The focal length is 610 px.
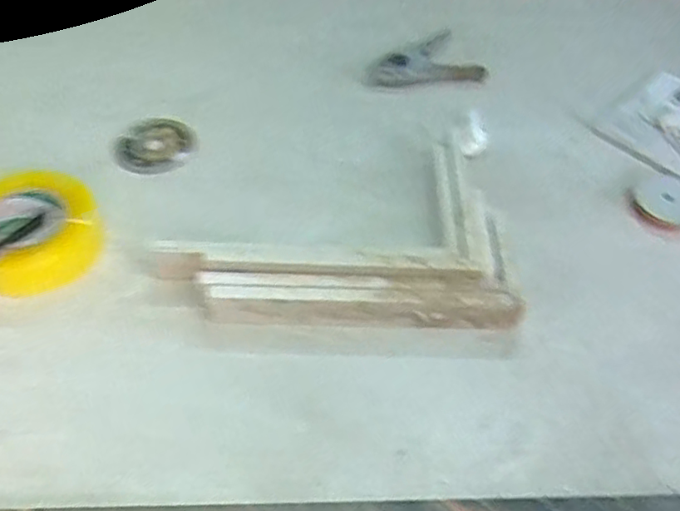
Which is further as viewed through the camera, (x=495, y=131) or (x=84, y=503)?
(x=495, y=131)

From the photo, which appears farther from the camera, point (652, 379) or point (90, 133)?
point (90, 133)

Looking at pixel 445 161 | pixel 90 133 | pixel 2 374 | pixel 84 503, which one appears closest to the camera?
pixel 84 503

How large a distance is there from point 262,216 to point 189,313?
149 millimetres

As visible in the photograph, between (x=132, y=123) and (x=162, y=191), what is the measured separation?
4.50 inches

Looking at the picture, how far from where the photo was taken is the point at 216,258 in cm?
58.5

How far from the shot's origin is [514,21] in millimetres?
951

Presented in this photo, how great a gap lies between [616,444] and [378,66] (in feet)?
1.823

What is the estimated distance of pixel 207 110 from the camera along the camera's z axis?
799 mm

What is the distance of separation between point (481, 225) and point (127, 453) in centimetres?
40.4

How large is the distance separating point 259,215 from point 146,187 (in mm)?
142

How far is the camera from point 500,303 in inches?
23.39

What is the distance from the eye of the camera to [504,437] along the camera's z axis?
554mm

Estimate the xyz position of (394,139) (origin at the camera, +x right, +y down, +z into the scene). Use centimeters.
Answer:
(6.7, -14.2, 75.1)

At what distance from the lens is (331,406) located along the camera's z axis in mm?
562

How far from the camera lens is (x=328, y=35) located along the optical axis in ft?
2.997

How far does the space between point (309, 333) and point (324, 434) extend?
9.7cm

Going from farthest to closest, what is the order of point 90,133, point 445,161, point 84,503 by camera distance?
point 90,133
point 445,161
point 84,503

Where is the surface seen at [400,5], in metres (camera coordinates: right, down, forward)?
(0.099, -0.411, 1.008)

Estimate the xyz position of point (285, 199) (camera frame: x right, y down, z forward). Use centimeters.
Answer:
(-6.4, -6.6, 71.7)

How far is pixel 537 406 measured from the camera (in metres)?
0.569

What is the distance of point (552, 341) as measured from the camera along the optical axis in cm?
60.8
